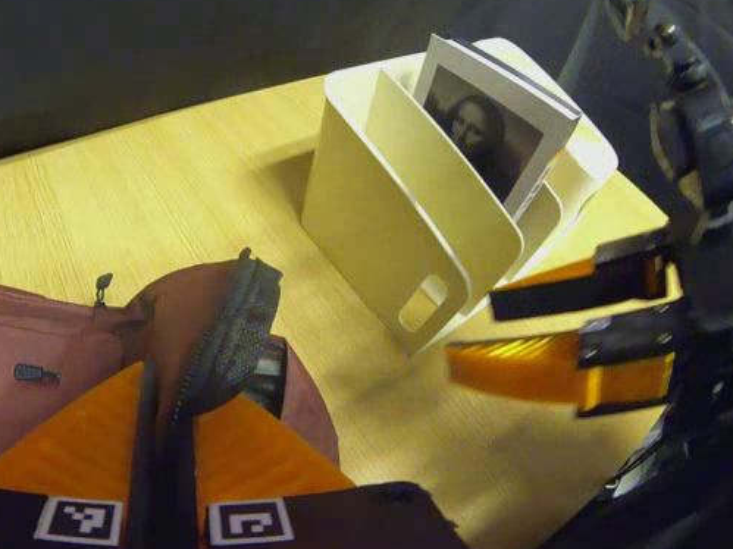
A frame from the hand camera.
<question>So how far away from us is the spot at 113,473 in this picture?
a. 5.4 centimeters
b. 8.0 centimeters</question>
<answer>b</answer>
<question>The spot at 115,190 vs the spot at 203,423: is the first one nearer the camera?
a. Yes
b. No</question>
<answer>b</answer>
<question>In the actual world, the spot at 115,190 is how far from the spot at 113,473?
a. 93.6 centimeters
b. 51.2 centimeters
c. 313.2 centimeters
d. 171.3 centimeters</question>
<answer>b</answer>
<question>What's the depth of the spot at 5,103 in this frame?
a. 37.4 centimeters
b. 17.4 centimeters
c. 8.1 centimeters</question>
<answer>a</answer>
